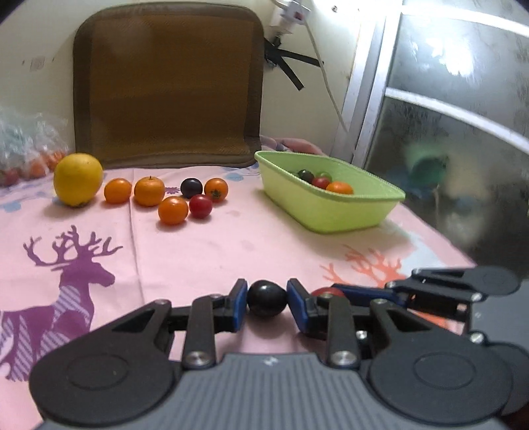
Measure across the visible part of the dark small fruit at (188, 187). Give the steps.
Actual size ≈ 2.8 cm
Edges: (180, 191), (201, 182)
Size in pixels = √((201 − 180)² + (191 − 182)²) = 23 px
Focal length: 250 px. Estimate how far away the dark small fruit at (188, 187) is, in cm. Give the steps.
Depth = focal length × actual size / size in pixels = 250 × 2.8 / 23 = 30.4 cm
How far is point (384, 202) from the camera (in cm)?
27.3
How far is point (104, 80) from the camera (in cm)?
31.8
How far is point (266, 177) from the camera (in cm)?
32.1
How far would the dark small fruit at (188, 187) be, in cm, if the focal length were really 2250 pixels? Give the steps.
Depth = focal length × actual size / size in pixels = 2250 × 2.8 / 23 = 273.9 cm
